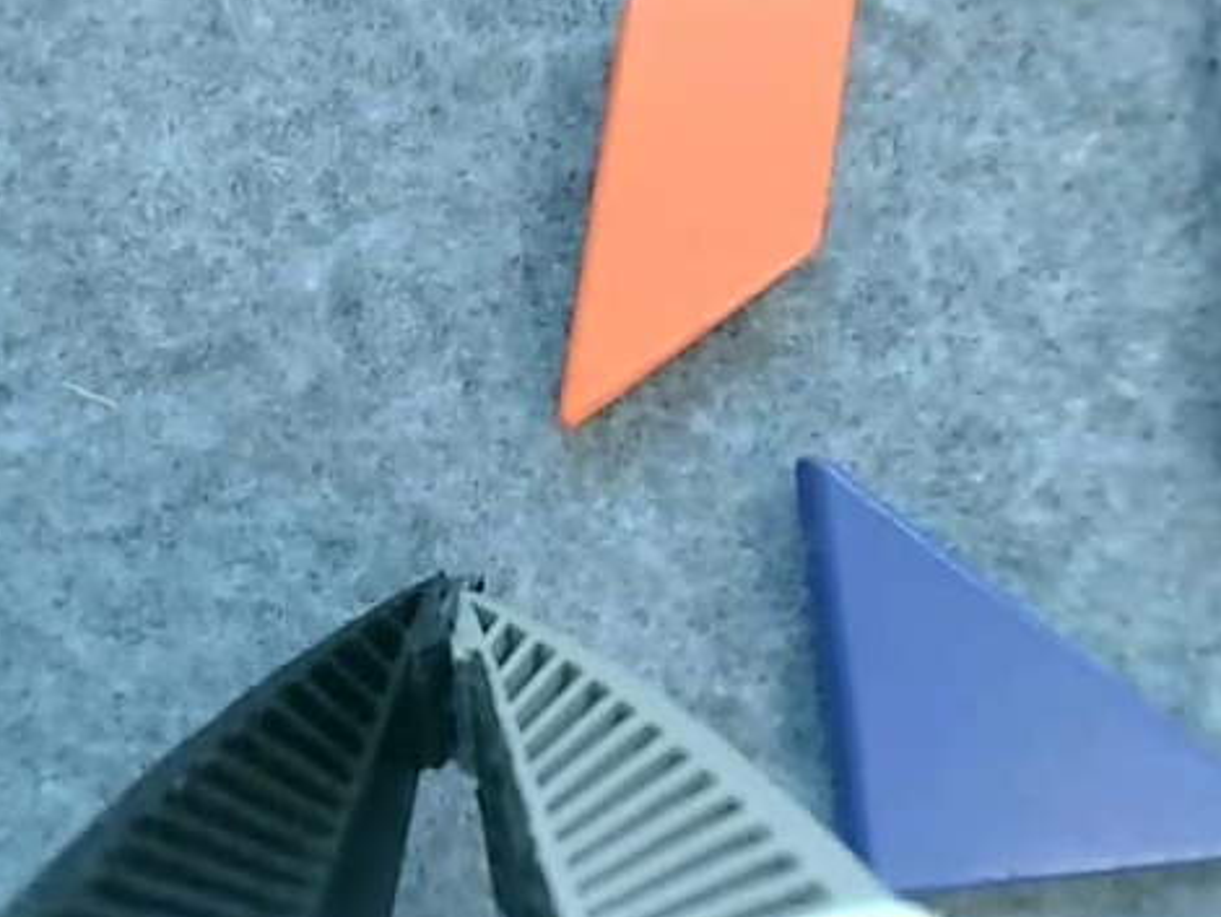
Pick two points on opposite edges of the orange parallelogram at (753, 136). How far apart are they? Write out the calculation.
Actual span ≈ 2.5 cm
Endpoints: (606, 113), (835, 149)
Span in the image = √((835 − 606)² + (149 − 113)²) = 232 px
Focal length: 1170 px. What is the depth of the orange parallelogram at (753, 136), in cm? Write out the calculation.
Distance from the camera = focal length × actual span ÷ span in the image = 1170 × 2.5 ÷ 232 = 12.6 cm
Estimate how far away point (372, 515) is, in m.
0.13
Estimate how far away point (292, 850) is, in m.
0.09
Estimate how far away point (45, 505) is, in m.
0.13
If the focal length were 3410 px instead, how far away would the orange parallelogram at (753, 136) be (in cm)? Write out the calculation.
Distance from the camera = focal length × actual span ÷ span in the image = 3410 × 2.5 ÷ 232 = 36.7 cm
